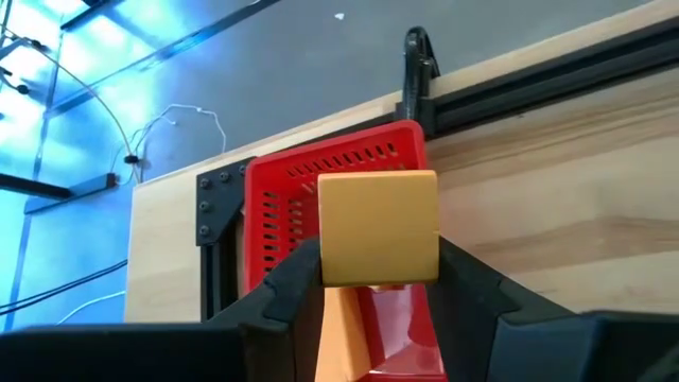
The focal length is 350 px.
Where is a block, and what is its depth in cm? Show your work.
Pixel: (378, 206)
Edge pixels: (320, 230), (438, 226)
Apparent span = sqrt((438 - 320)^2 + (230 - 226)^2) = 118 px
Physical span: about 3.0 cm
Distance from the camera = focal length * physical span / apparent span = 350 * 3.0 / 118 = 8.9 cm
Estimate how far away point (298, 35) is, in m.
1.445
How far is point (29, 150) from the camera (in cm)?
210.3
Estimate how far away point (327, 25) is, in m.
1.391
